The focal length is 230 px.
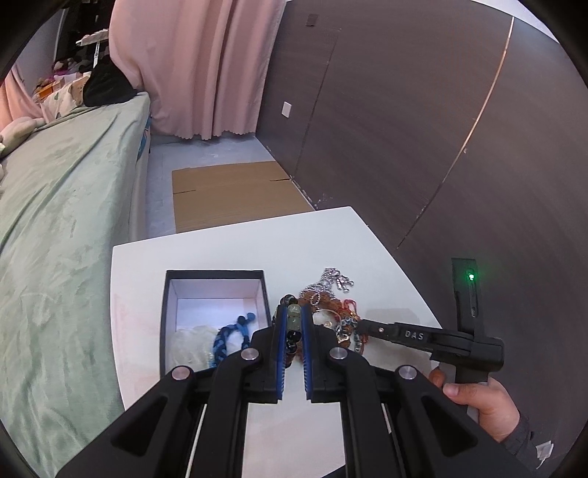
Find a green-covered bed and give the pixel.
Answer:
[55,221]

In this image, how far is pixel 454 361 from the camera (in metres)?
0.151

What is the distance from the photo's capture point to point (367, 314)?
0.298 metres

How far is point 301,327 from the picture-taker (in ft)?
0.334

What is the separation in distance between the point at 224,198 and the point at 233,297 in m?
0.931

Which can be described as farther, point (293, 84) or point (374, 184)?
point (293, 84)

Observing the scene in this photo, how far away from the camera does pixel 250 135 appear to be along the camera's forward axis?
1659 mm

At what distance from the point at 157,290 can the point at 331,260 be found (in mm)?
256

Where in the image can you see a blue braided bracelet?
[230, 336]

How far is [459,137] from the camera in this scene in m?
0.453

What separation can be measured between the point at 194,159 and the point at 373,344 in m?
1.452

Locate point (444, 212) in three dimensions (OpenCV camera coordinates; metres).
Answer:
(0.459, -0.121, 0.571)

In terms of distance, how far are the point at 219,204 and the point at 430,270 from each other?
95.7cm

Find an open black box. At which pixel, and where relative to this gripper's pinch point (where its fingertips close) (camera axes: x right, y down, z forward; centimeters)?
(215, 316), offset (-9.2, 4.1, 11.6)

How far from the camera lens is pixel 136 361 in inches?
7.17

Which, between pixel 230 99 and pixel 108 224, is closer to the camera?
pixel 108 224

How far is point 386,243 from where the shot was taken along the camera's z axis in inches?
32.04

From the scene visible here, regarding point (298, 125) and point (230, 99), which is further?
point (230, 99)

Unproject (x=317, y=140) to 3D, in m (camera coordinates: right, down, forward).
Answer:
(0.118, -0.557, 1.031)

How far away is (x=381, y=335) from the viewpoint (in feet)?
0.749
